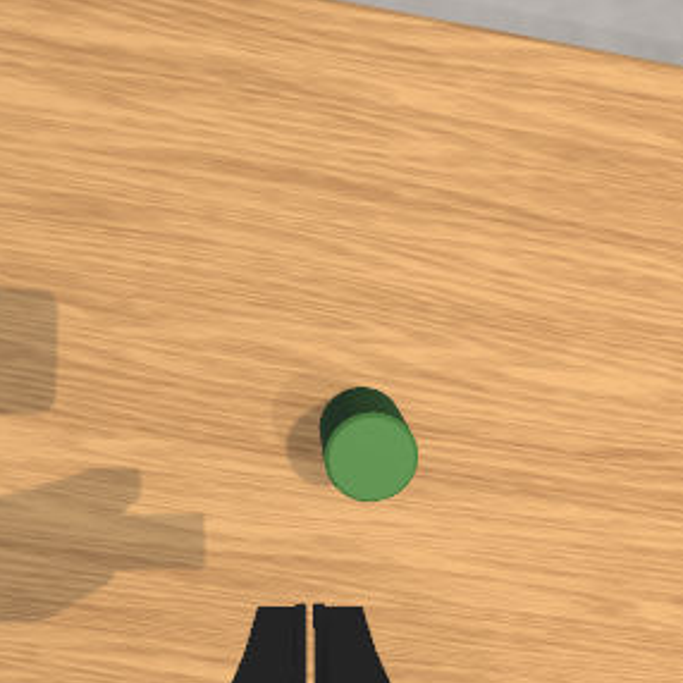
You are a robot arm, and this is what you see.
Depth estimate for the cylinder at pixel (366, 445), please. 25.5 cm
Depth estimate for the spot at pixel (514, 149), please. 27.2 cm
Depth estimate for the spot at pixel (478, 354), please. 28.8 cm
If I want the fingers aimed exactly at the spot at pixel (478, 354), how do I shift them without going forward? 6.8 cm to the right, then 1.1 cm up
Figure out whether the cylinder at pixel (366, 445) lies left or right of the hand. right
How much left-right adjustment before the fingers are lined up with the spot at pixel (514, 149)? 7.7 cm to the right
